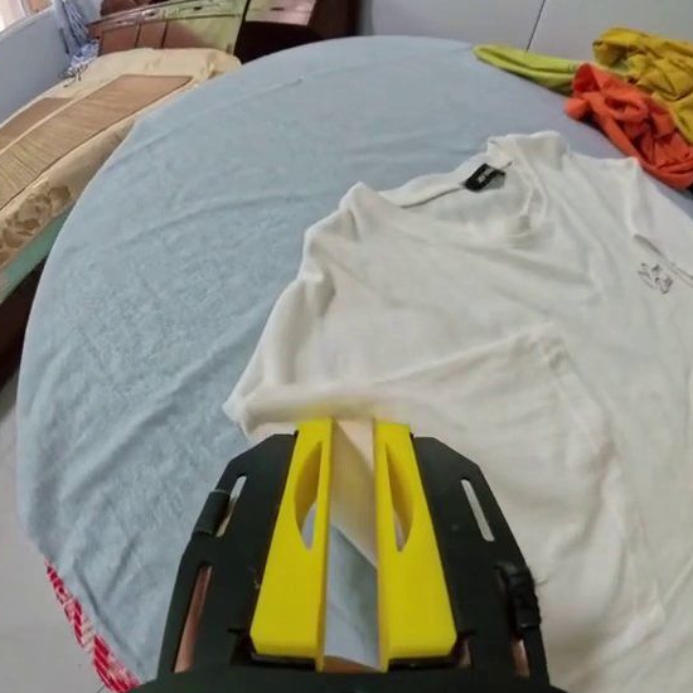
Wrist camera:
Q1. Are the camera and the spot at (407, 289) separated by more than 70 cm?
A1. No.

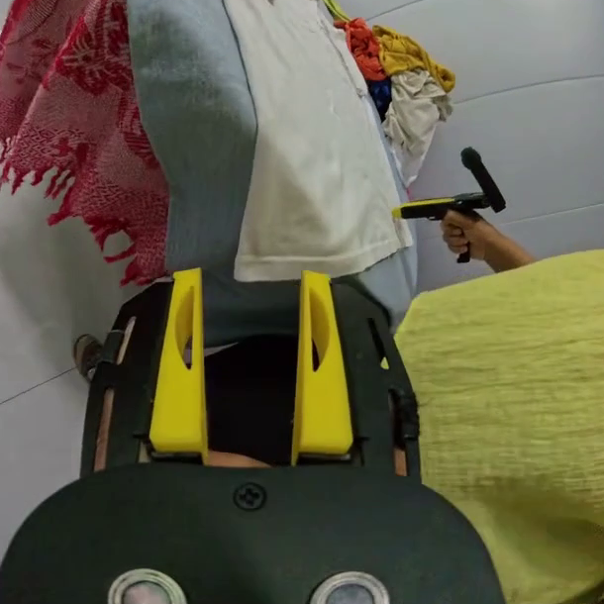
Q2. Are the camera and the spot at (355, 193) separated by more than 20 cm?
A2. Yes.

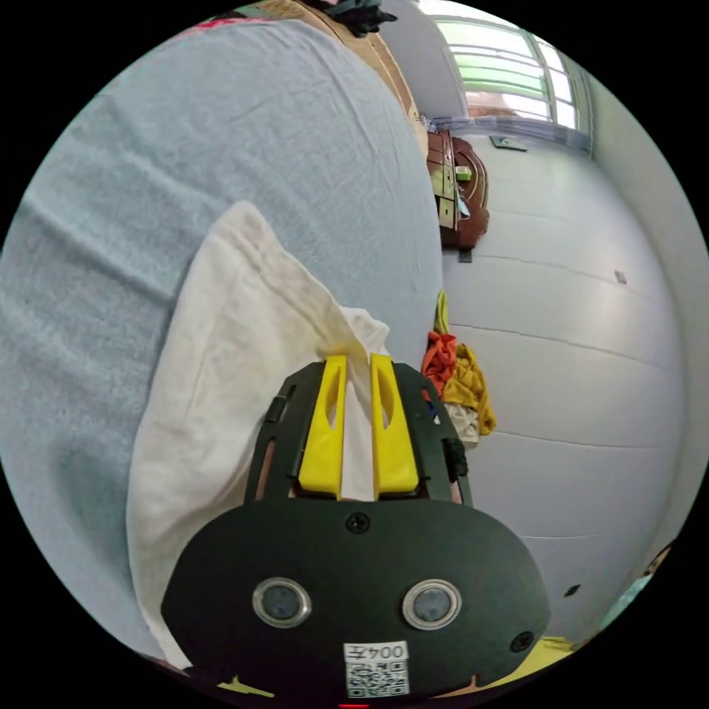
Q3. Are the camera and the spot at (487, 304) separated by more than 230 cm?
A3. No.

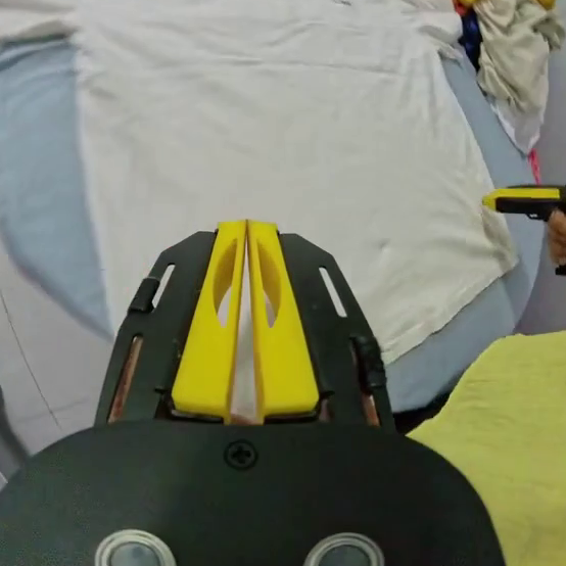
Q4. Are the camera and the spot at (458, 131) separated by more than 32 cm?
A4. Yes.

